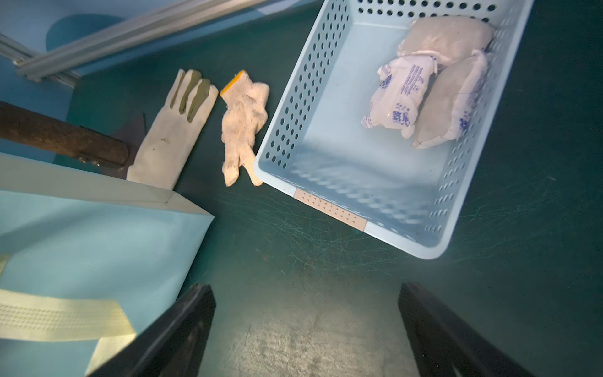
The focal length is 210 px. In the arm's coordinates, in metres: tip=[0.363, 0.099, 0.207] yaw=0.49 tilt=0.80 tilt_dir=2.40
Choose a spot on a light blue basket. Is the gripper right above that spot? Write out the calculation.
Light blue basket: pixel (295, 107)
Spot straight below the gripper: (352, 261)
Gap right in the picture ≈ -0.062 m
Gap up in the picture ≈ 0.192 m
Picture right, in the arm's axes = (cos(yaw), sin(yaw)) = (cos(0.49), sin(0.49)) = (0.882, 0.471)
Picture up, in the arm's axes = (-sin(yaw), cos(yaw)) = (-0.471, 0.882)
Move = gap right · picture right + gap up · picture up = -0.062 · (0.882, 0.471) + 0.192 · (-0.471, 0.882) = (-0.145, 0.140) m
New position = tip + move = (0.363, 0.099) + (-0.145, 0.140) = (0.218, 0.239) m
Distance to move = √((-0.145)² + 0.140²) = 0.202 m
Lined up (within 0.02 m)? 0.202 ≥ 0.02, so no
